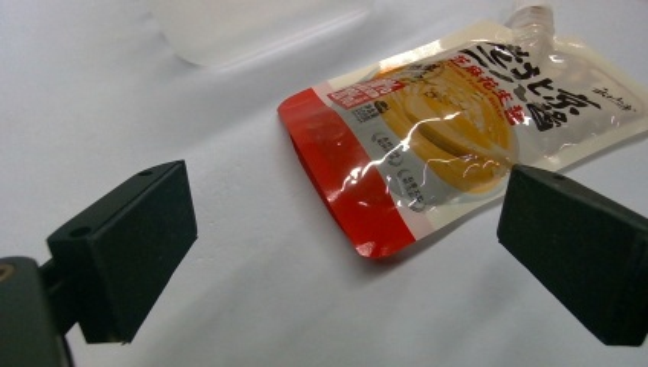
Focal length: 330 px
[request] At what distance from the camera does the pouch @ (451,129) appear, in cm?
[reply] 13.5 cm.
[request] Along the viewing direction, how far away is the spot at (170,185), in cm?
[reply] 8.2 cm.
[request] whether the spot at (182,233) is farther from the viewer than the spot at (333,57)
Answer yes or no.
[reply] No.
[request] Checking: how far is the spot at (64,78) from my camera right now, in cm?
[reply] 18.1 cm.
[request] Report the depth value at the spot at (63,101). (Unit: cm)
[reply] 17.2 cm.
